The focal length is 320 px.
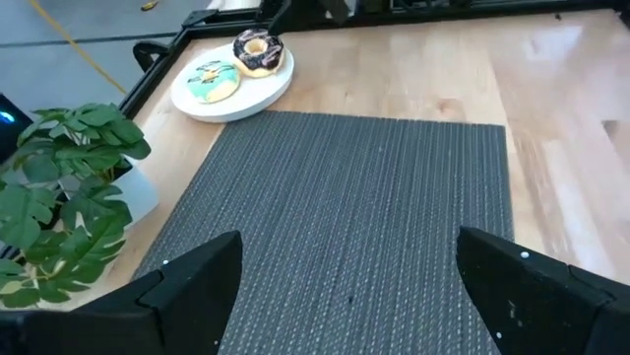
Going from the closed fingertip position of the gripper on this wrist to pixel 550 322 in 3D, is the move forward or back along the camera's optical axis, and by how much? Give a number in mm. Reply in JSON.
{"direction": "back", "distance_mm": 42}

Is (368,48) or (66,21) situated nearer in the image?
(368,48)

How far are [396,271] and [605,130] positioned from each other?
28.8 cm

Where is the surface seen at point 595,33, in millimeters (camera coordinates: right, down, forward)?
(399, -213, 455)

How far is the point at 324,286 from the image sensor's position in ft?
0.952

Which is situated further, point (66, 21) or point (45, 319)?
point (66, 21)

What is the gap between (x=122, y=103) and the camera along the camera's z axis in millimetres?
505

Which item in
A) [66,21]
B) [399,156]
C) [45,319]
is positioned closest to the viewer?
[45,319]

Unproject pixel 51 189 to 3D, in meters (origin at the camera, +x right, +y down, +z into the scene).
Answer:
(-0.241, 0.008, 0.286)

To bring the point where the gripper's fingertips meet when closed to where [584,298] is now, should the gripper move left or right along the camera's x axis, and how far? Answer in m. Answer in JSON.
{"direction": "right", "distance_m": 0.041}

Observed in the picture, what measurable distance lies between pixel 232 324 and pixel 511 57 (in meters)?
0.494

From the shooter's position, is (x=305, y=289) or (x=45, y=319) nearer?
(x=45, y=319)

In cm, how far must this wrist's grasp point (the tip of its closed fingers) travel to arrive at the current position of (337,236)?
21.3

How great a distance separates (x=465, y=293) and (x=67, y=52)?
3621mm

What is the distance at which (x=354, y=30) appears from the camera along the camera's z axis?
0.564 m

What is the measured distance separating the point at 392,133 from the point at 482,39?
24.6cm

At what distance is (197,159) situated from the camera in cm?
42.2

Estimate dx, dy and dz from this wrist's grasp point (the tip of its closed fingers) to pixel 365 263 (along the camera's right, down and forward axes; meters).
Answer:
(0.035, 0.058, 0.187)

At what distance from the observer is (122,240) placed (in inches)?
11.58

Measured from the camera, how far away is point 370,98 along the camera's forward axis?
0.443 m

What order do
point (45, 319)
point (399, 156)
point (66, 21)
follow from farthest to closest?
point (66, 21) > point (399, 156) > point (45, 319)

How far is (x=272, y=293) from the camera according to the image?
0.293 meters

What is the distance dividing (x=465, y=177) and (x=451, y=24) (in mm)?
325

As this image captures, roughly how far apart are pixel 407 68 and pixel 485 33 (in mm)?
150

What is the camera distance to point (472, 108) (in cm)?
40.0

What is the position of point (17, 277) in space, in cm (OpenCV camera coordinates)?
(-26.5, 8.5, 27.9)

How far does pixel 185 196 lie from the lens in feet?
1.260
